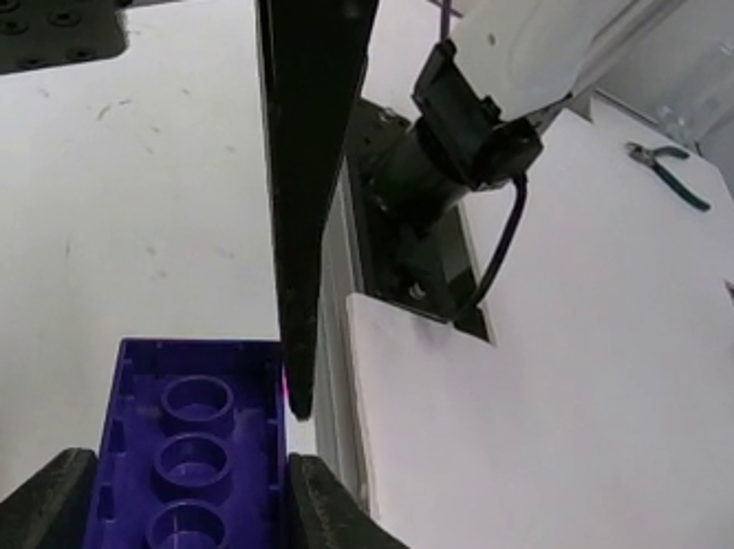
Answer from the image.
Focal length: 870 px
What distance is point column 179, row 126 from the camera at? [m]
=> 0.571 meters
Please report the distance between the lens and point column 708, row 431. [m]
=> 0.775 meters
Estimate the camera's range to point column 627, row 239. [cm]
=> 88.5 centimeters
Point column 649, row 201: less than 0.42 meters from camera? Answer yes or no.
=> no
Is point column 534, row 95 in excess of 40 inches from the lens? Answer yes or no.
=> no
